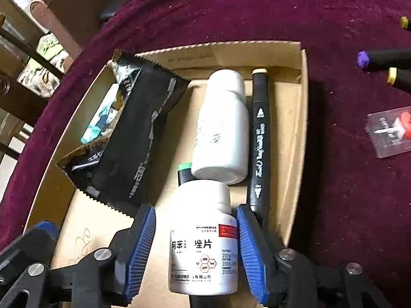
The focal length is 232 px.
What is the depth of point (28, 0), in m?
1.782
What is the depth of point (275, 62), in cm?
15.4
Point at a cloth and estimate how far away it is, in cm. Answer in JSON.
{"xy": [355, 206], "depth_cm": 11.3}
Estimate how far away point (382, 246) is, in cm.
9.4
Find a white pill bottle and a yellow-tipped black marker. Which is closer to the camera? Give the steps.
White pill bottle: pixel (203, 240), depth ~ 9.9 cm
Yellow-tipped black marker: pixel (260, 139), depth ~ 13.8 cm
Compare the depths: 9.9 < 13.8
Answer: white pill bottle
